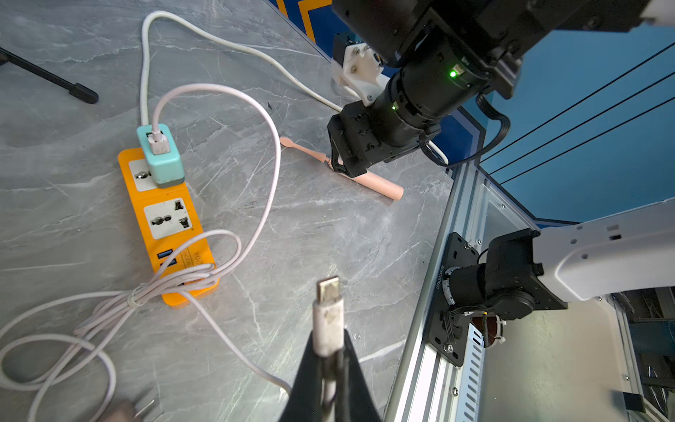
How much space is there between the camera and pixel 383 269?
35.7cm

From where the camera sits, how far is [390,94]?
219 mm

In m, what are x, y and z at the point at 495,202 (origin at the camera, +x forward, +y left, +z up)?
(0.549, -0.383, 0.009)

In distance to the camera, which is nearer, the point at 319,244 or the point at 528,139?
the point at 319,244

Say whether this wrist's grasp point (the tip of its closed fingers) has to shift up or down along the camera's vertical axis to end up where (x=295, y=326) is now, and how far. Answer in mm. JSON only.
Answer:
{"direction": "down", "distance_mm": 81}

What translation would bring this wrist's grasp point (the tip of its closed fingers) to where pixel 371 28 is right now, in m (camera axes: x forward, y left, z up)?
(0.074, -0.029, 0.170)

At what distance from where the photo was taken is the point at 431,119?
0.204 meters

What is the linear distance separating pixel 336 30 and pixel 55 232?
56.2cm

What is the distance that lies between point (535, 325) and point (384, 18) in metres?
0.574

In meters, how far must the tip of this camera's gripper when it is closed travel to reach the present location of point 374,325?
0.251

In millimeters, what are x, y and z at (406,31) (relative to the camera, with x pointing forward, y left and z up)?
(162, -52, 112)

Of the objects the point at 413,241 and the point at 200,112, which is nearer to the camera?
the point at 200,112

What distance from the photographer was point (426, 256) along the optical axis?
0.403 m

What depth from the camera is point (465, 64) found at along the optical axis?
0.156 m

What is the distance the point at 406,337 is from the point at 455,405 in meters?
0.107

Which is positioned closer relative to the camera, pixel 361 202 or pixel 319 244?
pixel 319 244

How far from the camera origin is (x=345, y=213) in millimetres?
365

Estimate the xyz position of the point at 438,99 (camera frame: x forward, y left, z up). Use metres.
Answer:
(0.181, -0.083, 0.077)

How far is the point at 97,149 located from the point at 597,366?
921 millimetres

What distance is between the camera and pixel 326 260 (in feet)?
1.061

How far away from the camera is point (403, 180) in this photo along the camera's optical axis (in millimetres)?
449

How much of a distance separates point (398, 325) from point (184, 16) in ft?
1.810

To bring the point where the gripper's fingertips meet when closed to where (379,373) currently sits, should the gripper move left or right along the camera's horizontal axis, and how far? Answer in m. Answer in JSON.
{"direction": "right", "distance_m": 0.062}

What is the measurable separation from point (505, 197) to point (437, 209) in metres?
0.246

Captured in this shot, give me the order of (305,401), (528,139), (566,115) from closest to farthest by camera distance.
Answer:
(305,401) < (566,115) < (528,139)

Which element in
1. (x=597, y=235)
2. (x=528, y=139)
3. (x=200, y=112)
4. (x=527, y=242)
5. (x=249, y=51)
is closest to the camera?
(x=597, y=235)

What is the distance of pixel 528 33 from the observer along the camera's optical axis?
0.124 meters
